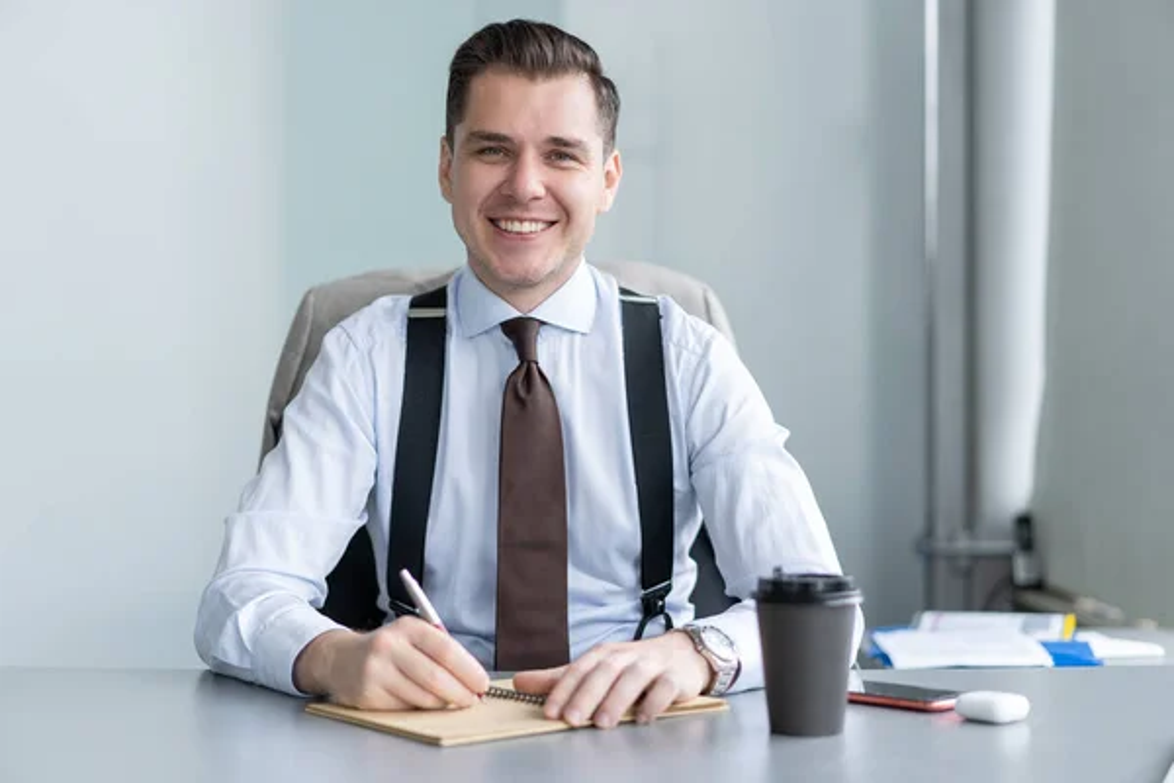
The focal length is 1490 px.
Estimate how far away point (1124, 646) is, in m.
1.83
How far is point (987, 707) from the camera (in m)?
1.13
